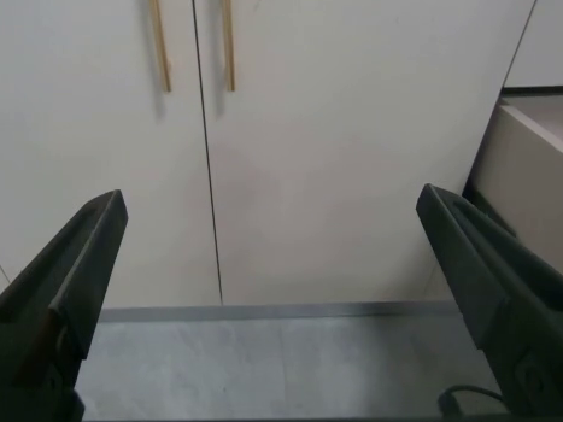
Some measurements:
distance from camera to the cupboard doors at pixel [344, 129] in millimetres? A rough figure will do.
The cupboard doors at pixel [344, 129] have a depth from the camera of 581 mm.

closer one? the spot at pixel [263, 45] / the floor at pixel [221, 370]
Weighing the spot at pixel [263, 45] against the floor at pixel [221, 370] for camera distance, the nearer is the spot at pixel [263, 45].

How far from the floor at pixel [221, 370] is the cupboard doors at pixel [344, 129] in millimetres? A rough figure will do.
The estimated distance from the floor at pixel [221, 370] to the cupboard doors at pixel [344, 129] is 535 mm.

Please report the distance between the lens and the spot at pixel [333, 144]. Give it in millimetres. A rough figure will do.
Judging by eye, the spot at pixel [333, 144] is 593 mm from the camera.

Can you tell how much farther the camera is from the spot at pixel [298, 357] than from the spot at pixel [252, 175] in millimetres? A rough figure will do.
Measured from the camera, the spot at pixel [298, 357] sits behind the spot at pixel [252, 175] by 214 mm.

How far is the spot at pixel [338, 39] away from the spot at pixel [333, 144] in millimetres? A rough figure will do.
As the crow flies, the spot at pixel [338, 39] to the spot at pixel [333, 144] is 147 mm.

